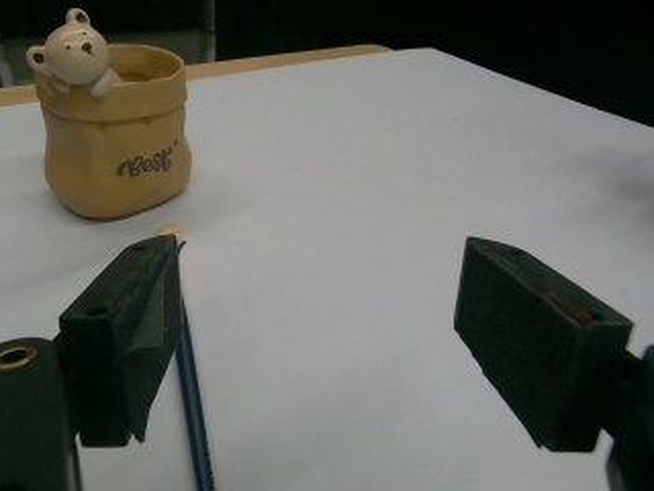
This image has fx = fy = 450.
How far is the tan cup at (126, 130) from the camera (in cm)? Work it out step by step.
True size ~ 7.1 cm
Opposite edges: (47, 139), (182, 124)
Size in pixels = sqrt((182 - 47)**2 + (139 - 124)**2) = 136 px
Distance from the camera = focal length * true size / size in pixels = 450 * 7.1 / 136 = 23.5 cm
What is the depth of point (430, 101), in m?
0.475
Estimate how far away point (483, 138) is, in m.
0.411
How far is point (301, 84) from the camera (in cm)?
47.3
